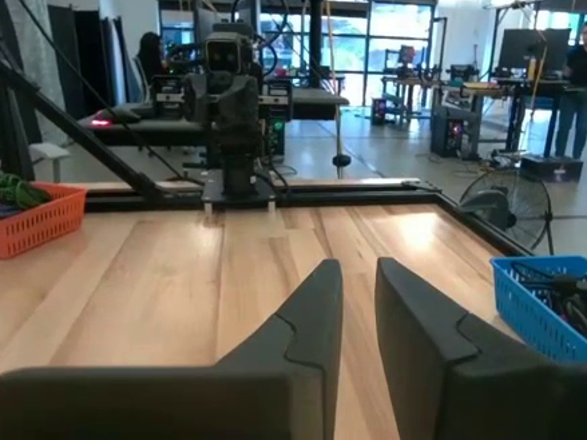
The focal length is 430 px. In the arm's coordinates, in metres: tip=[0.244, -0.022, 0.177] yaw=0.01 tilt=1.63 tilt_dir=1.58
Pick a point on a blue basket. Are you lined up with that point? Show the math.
Blue basket: pixel (543, 325)
Where the gripper would land, going straight down: below the picture
Offset right in the picture ≈ 0.192 m
Offset up in the picture ≈ 0.227 m
Picture right, in the arm's axes = (cos(yaw), sin(yaw)) = (cos(0.01), sin(0.01)) = (1.000, 0.010)
Picture up, in the arm's axes = (-sin(yaw), cos(yaw)) = (-0.010, 1.000)
Move = offset right × picture right + offset up × picture up = 0.192 × (1.000, 0.010) + 0.227 × (-0.010, 1.000) = (0.190, 0.229) m
New position = tip + move = (0.244, -0.022) + (0.190, 0.229) = (0.434, 0.207) m
Length of the move = √(0.190² + 0.229²) = 0.298 m
Lined up (within 0.02 m)? 0.298 ≥ 0.02, so no
